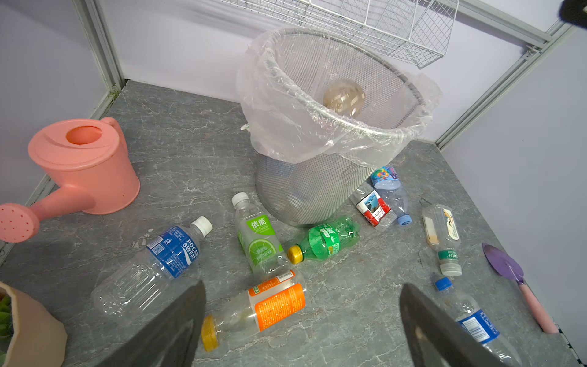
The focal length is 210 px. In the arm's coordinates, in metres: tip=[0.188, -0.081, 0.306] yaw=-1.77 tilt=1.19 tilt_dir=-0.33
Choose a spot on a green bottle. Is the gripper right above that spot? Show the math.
Green bottle: at (333, 236)
Where the gripper would land: (234, 345)
Offset right in the picture ~ 0.152 m
Offset up in the picture ~ 0.157 m
Picture right, in the arm's axes = (cos(yaw), sin(yaw)) = (cos(-1.77), sin(-1.77)) = (-0.198, -0.980)
Picture up, in the arm's axes = (-sin(yaw), cos(yaw)) = (0.980, -0.198)
Move = offset right * picture right + offset up * picture up = 0.152 * (-0.198, -0.980) + 0.157 * (0.980, -0.198) = (0.124, -0.180) m
New position = tip + move = (0.188, -0.081) + (0.124, -0.180) = (0.312, -0.261) m
Length of the move = sqrt(0.124**2 + (-0.180)**2) = 0.219 m
Lined up (within 0.02 m)? 0.219 >= 0.02, so no
